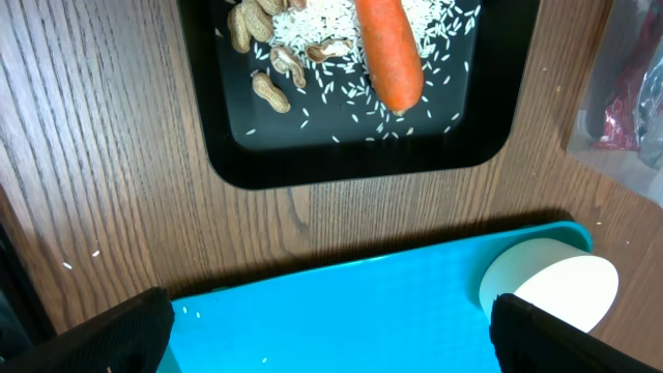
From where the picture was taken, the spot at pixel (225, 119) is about 20.9 cm away.
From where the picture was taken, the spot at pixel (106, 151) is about 21.1 cm away.
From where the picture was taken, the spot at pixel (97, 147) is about 20.9 cm away.
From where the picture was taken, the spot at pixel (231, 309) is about 28.4 cm away.
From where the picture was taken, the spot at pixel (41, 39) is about 18.0 cm away.
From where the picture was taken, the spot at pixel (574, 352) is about 6.4 cm away.
